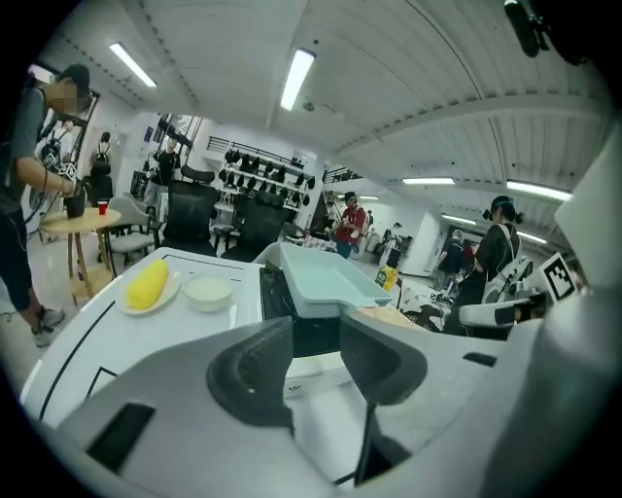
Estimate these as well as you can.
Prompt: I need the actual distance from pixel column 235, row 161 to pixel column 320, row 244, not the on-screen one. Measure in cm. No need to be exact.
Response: roughly 221 cm

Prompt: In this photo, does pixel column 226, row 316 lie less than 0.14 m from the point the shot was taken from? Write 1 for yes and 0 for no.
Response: 0

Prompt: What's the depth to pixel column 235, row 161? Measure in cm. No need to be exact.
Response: roughly 236 cm

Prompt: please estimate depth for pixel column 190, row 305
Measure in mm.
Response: roughly 213 mm

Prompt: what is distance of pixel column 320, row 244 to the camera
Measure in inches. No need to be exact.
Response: roughly 87 in

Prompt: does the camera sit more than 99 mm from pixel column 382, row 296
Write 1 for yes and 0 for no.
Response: 1

